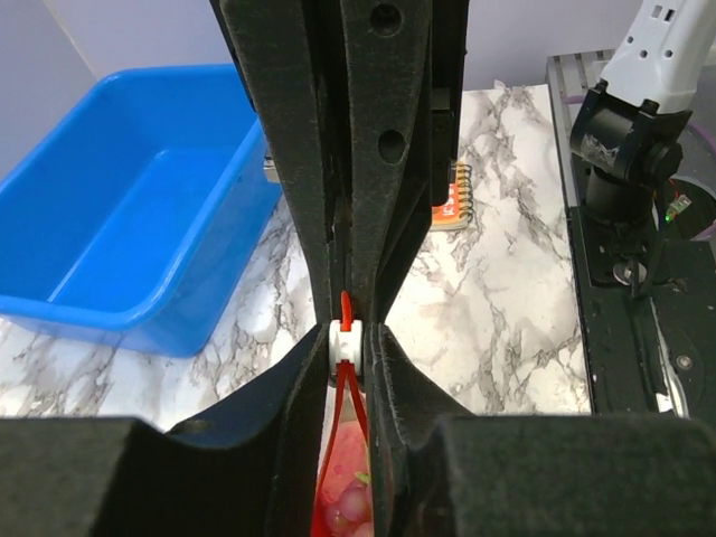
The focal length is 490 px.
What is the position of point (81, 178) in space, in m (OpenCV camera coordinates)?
(-0.366, -0.119, 0.647)

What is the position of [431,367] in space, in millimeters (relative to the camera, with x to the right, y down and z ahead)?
(69, 93, 452)

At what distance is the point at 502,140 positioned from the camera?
2.050 ft

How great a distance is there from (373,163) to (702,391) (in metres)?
0.392

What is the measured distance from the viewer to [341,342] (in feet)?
0.487

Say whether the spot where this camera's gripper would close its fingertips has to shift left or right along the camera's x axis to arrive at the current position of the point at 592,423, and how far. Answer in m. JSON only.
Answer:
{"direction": "right", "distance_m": 0.020}

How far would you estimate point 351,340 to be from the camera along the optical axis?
0.488ft

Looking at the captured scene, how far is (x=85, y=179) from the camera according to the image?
2.137 ft

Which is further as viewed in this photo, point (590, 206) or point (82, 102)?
point (82, 102)

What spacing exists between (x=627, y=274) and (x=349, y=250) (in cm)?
40.2

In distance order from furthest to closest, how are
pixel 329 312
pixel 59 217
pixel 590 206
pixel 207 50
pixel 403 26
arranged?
pixel 207 50 > pixel 59 217 > pixel 590 206 > pixel 329 312 > pixel 403 26

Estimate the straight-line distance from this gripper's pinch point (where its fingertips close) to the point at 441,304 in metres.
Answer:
0.354

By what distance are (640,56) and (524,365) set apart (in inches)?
10.74

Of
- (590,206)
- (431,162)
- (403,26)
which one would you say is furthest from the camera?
(590,206)

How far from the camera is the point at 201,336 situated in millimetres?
509

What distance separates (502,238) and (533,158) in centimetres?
13.6

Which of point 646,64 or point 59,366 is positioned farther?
point 59,366

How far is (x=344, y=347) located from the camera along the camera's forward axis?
0.148 m

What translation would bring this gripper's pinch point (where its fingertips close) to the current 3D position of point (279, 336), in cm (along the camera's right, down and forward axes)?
(-7.9, 5.1, 36.0)

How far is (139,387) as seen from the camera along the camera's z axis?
0.506 meters

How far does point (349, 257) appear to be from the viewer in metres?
0.150

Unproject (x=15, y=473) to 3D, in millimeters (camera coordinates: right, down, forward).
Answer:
(-23, 14, 32)

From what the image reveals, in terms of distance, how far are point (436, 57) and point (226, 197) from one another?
0.361 meters

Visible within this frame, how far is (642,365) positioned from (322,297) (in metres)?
0.375

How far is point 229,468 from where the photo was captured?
0.155 ft

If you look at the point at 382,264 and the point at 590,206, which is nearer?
the point at 382,264

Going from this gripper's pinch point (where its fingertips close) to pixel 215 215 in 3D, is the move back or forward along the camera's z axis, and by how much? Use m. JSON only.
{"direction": "forward", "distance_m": 0.318}
